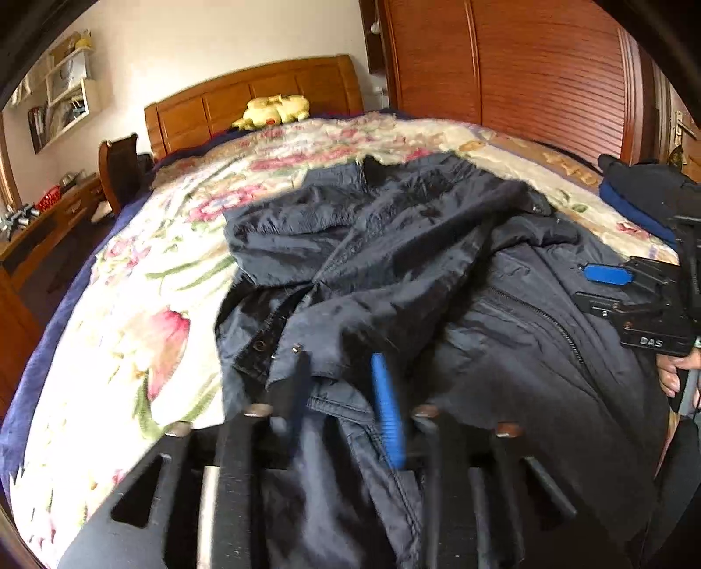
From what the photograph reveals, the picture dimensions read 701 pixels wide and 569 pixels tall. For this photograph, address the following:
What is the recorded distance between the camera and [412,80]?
114.5cm

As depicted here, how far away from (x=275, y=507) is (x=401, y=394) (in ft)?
0.36

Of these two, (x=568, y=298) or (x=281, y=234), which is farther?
(x=281, y=234)

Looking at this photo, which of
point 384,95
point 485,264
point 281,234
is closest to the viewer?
point 485,264

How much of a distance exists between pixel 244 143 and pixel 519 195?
130.8cm

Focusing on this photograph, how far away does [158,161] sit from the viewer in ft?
4.14

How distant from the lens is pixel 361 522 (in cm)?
10.5

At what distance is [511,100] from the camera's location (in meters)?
0.69

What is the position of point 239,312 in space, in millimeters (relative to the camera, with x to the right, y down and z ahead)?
(-102, 16, 251)

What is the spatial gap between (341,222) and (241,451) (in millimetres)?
308

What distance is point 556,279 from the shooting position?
0.22 m

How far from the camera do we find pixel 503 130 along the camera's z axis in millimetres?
811

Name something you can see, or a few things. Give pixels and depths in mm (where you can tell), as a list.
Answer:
- large dark navy jacket (438, 272): 234 mm
- sleeve cuff (289, 363)
- wooden wardrobe (526, 79)
- floral bedspread (145, 315): 296 mm

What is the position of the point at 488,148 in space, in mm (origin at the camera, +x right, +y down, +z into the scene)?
(409, -417, 607)

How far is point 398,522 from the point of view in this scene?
10.3cm

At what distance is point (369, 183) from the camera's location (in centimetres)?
46.8

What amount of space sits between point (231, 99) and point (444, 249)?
68.63 inches

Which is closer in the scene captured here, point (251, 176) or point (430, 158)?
point (430, 158)
